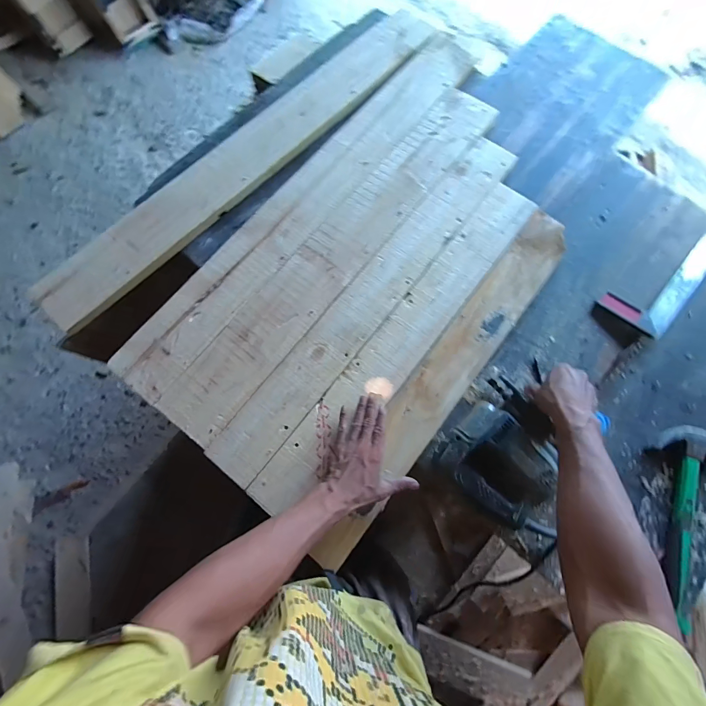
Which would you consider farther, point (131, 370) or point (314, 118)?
point (314, 118)

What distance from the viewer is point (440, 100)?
2.693 feet

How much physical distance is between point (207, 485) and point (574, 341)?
4.649ft

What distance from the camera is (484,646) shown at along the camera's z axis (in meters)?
1.143

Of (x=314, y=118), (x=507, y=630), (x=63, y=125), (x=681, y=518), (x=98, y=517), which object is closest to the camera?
(x=681, y=518)

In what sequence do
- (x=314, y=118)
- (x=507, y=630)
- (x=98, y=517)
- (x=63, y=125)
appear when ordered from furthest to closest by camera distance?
(x=63, y=125) > (x=98, y=517) > (x=507, y=630) > (x=314, y=118)

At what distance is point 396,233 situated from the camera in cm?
73.1

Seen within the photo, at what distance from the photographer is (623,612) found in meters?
0.320

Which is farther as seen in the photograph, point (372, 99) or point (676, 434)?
point (372, 99)

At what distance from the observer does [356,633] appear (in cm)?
43.9

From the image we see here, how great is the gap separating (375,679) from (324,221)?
730mm

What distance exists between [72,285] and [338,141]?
64.7cm

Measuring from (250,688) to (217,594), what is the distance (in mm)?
121

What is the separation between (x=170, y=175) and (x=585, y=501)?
992 mm

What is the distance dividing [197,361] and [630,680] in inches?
26.68

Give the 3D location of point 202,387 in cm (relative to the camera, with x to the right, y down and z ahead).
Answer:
(-27.8, 6.4, 64.2)

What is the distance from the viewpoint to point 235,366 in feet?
2.149

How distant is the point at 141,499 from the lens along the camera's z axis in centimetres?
136.8

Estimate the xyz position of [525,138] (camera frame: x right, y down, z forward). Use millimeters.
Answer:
(407, -506, 819)

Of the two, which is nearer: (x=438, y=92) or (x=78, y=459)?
(x=438, y=92)

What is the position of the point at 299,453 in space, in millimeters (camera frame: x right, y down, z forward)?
(-95, 178, 615)

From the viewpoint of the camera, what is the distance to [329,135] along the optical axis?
800mm

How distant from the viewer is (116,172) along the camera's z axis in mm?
1739
